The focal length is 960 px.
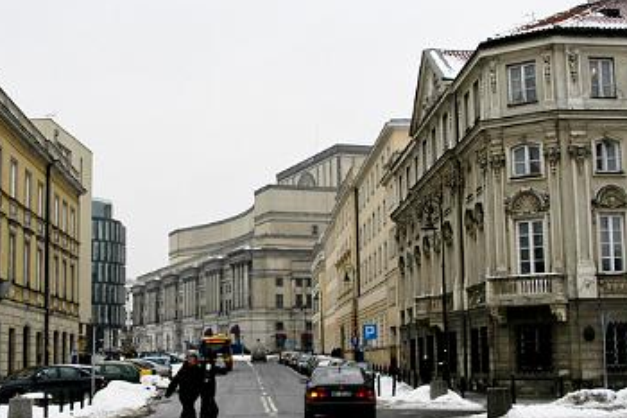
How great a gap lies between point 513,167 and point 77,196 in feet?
131

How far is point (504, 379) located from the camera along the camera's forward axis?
4056cm

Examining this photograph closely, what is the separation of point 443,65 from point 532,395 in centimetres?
2036

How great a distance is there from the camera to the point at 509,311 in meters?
41.4

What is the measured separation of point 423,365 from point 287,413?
21.7 m

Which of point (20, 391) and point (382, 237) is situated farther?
point (382, 237)

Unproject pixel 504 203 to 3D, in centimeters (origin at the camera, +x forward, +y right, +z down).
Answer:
(4228, 827, -23)

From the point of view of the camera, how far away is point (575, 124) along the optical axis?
41576mm

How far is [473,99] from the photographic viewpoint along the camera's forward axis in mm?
45348

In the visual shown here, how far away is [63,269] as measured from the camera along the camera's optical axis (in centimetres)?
6452

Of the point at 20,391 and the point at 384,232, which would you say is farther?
the point at 384,232

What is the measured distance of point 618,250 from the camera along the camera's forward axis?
41.5 m

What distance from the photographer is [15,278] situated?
49819mm

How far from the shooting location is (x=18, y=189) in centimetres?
5230

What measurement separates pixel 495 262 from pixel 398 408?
10.4 metres

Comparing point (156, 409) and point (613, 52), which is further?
point (613, 52)

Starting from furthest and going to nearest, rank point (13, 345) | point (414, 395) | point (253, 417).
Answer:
1. point (13, 345)
2. point (414, 395)
3. point (253, 417)

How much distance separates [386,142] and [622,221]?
33472 millimetres

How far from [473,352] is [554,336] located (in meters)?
5.50

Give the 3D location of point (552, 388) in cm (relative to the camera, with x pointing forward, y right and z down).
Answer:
(3984, 978, 735)

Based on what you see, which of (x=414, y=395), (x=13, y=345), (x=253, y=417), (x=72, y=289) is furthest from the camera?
(x=72, y=289)

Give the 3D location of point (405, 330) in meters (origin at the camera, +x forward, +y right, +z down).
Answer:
(62.35, 5.93, 7.88)

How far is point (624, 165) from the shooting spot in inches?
1654
